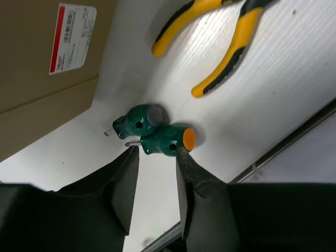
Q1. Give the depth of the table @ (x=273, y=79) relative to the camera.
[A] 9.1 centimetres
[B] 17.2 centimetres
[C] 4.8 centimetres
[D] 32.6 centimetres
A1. B

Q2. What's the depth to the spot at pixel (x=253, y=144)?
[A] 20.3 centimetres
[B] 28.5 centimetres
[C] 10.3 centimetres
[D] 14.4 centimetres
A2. A

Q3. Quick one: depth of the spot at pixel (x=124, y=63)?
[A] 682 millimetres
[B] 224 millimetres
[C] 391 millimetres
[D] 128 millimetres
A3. B

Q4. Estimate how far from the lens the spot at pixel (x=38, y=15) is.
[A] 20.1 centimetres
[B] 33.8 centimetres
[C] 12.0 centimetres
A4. C

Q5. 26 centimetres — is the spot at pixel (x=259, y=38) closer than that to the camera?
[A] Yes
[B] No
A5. A

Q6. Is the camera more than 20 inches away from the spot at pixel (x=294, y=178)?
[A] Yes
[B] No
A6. B

